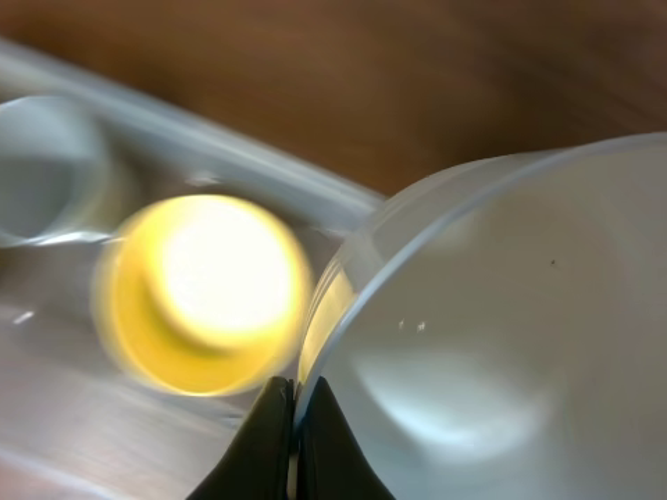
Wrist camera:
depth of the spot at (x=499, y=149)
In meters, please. 0.340 m.
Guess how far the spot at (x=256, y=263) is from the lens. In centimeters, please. 30.8 cm.
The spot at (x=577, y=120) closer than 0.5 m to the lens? Yes.
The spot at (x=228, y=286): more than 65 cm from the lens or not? No.
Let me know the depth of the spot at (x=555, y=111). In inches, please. 13.6 in.
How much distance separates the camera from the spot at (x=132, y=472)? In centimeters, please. 29.7 cm.
